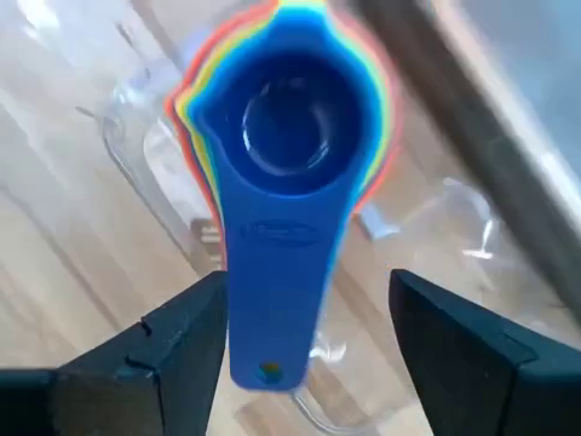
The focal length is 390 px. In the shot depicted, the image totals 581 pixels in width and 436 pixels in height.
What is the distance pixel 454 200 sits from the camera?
0.212 metres

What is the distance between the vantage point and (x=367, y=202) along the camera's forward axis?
0.690 ft

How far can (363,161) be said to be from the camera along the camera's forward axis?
0.132 metres

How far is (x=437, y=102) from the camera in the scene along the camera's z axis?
0.666ft

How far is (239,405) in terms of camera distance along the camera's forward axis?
0.700 feet

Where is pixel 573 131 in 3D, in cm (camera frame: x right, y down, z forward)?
(14.9, -4.6, 21.1)

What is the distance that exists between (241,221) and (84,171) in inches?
4.72

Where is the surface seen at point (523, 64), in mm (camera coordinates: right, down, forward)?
(121, -80, 207)

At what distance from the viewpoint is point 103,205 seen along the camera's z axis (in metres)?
0.204

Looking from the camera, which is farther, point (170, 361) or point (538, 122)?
point (538, 122)

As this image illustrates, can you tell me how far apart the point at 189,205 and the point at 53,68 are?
10.1cm

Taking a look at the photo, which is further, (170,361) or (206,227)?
(206,227)

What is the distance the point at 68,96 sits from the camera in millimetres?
200

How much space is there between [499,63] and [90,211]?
226 millimetres

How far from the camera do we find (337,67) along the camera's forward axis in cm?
13.1

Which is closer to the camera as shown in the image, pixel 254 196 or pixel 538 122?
pixel 254 196

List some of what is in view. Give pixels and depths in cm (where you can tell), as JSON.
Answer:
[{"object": "clear basket", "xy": [143, 158]}, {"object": "measuring cups", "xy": [287, 115], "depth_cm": 13.4}]

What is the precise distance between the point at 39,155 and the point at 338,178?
166mm
